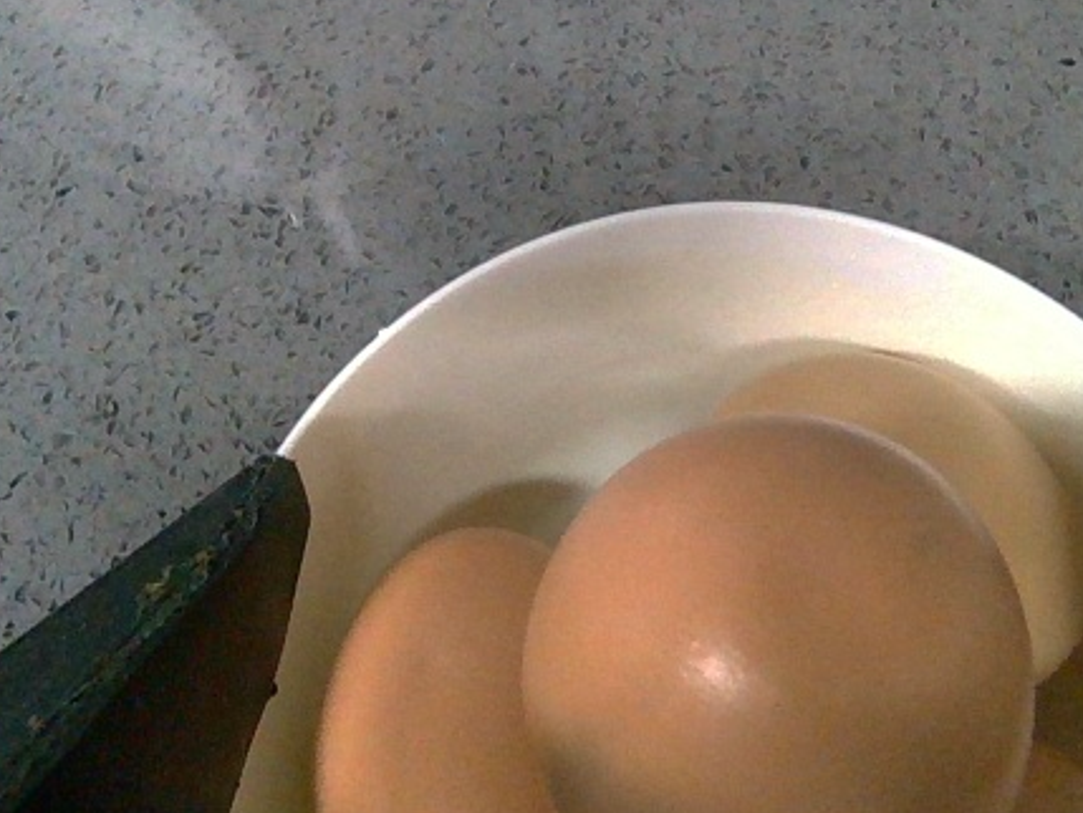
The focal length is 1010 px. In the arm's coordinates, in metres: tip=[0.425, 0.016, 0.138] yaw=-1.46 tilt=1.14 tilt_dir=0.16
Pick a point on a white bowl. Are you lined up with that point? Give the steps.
White bowl: at (599, 339)
Going straight down, the gripper lands at: (689, 490)
Gap right in the picture: about -0.012 m
Gap up in the picture: about 0.030 m
Picture right, in the arm's axes = (cos(yaw), sin(yaw)) = (cos(-1.46), sin(-1.46)) = (0.111, -0.994)
Picture up, in the arm's axes = (-sin(yaw), cos(yaw)) = (0.994, 0.111)
Move = gap right * picture right + gap up * picture up = -0.012 * (0.111, -0.994) + 0.030 * (0.994, 0.111) = (0.028, 0.015) m
Target = tip + move = (0.425, 0.016) + (0.028, 0.015) = (0.453, 0.031) m
Length of the move = sqrt(0.028^2 + 0.015^2) = 0.032 m
Lined up (within 0.02 m)? 0.032 >= 0.02, so no
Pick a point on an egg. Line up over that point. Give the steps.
Egg: at (778, 637)
Going straight down, the gripper lands at: (689, 490)
Gap right in the picture: about 0.006 m
Gap up in the picture: about -0.020 m
Picture right, in the arm's axes = (cos(yaw), sin(yaw)) = (cos(-1.46), sin(-1.46)) = (0.111, -0.994)
Picture up, in the arm's axes = (-sin(yaw), cos(yaw)) = (0.994, 0.111)
Move = gap right * picture right + gap up * picture up = 0.006 * (0.111, -0.994) + (-0.020) * (0.994, 0.111) = (-0.019, -0.008) m
Target = tip + move = (0.425, 0.016) + (-0.019, -0.008) = (0.406, 0.008) m
Length of the move = sqrt((-0.019)^2 + (-0.008)^2) = 0.021 m
Lined up before the move (within 0.02 m)? 0.021 >= 0.02, so no
